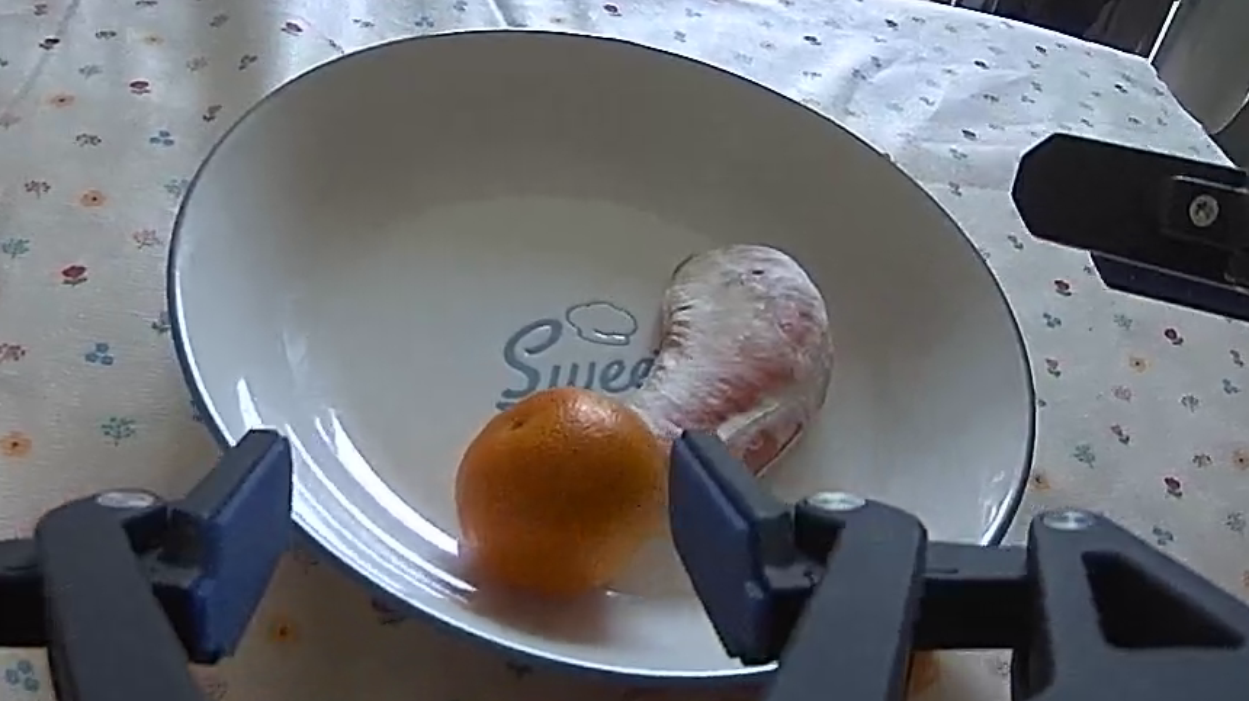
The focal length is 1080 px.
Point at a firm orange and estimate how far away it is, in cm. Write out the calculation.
Location: (565, 482)
Opposite edges: (562, 388), (562, 595)
Span in the image = 595 - 388 = 207 px
Actual span ≈ 4.1 cm
Distance = focal length × actual span / span in the image = 1080 × 4.1 / 207 = 21.4 cm
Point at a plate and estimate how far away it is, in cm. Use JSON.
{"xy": [443, 227], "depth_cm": 29.2}
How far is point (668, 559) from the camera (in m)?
0.21
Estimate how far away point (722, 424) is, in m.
0.23
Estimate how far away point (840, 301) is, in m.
0.28
